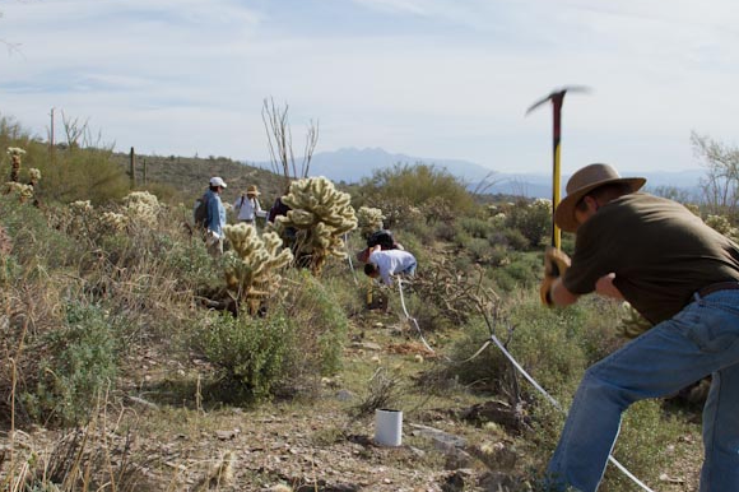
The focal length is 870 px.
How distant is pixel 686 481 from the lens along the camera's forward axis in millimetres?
5634

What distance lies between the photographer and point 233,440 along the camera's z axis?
541cm

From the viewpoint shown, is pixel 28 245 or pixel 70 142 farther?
pixel 70 142

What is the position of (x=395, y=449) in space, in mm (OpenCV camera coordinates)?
(164, 1274, 5463)

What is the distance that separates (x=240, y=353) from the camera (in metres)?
6.43

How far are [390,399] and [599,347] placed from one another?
3.12 m

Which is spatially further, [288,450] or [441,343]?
[441,343]

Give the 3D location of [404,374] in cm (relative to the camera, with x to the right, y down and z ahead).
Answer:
(33, 119, 809)

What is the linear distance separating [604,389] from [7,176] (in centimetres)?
1899

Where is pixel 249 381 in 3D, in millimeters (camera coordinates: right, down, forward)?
(-888, 1001, 6452)

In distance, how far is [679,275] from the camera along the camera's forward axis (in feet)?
12.0

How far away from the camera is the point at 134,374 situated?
21.4 ft

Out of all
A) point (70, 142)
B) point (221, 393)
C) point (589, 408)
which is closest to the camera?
point (589, 408)

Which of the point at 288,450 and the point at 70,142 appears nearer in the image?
the point at 288,450

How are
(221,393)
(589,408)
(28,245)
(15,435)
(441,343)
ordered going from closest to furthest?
(589,408) → (15,435) → (221,393) → (28,245) → (441,343)

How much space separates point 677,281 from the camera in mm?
3663

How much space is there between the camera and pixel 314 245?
37.8ft

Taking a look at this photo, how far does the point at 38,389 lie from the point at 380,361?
3967 millimetres

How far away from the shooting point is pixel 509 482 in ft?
14.3

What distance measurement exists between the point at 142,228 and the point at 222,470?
5.74 metres

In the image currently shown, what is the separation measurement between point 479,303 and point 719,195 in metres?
17.9

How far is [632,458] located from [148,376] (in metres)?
3.54

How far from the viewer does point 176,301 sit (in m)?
7.92
